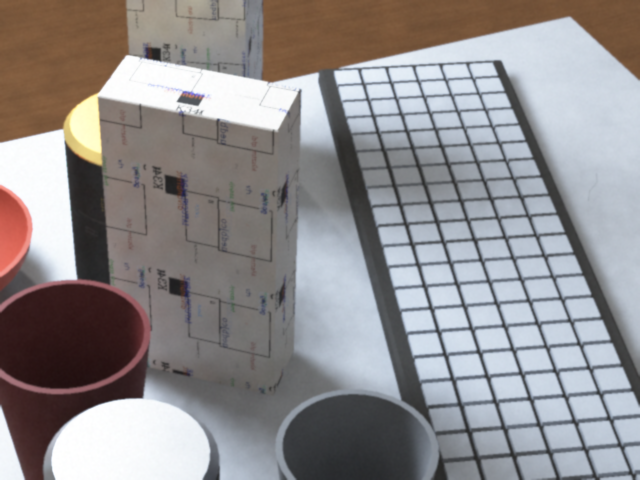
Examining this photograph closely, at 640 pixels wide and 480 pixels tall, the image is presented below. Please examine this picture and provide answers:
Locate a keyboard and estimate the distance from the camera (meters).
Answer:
[481,276], 0.883 meters

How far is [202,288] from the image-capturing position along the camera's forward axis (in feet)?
2.593

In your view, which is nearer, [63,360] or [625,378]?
[63,360]

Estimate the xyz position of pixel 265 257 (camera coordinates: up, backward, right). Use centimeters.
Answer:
(-0.9, -76.5, -2.7)

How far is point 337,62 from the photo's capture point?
7.599 ft

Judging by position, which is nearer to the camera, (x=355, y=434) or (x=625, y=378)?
(x=355, y=434)

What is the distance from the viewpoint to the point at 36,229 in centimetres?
92.9

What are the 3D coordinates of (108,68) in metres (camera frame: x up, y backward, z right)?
(0.257, -2.283, -0.316)

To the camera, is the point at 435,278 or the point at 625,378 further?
the point at 435,278

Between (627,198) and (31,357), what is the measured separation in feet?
1.349

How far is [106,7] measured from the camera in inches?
95.18

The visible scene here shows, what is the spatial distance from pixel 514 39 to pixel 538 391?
1.249ft

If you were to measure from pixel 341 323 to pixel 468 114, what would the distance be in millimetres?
208

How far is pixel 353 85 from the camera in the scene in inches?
40.74

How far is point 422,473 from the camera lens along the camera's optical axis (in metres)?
0.677

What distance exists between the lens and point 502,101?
102.3 cm

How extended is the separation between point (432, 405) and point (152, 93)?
8.70 inches

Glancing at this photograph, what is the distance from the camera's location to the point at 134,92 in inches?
28.91
